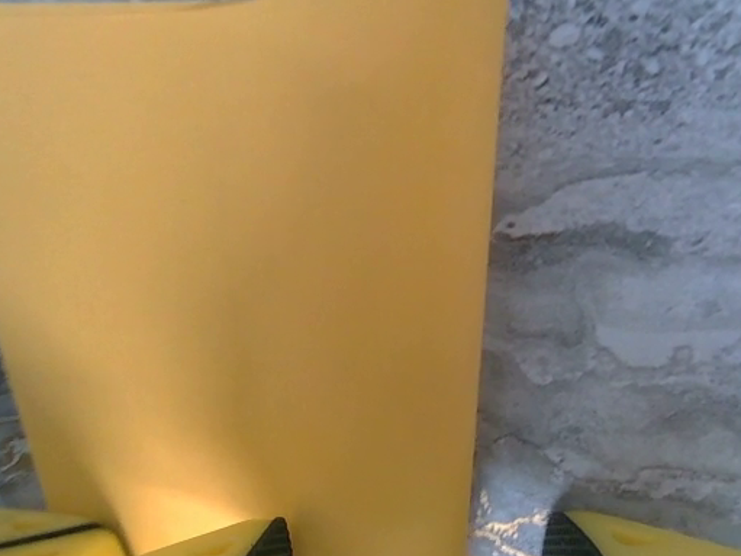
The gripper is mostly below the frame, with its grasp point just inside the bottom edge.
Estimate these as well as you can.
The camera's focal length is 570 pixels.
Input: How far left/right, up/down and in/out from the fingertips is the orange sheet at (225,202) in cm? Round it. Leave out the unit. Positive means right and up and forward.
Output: -3, 5, 1
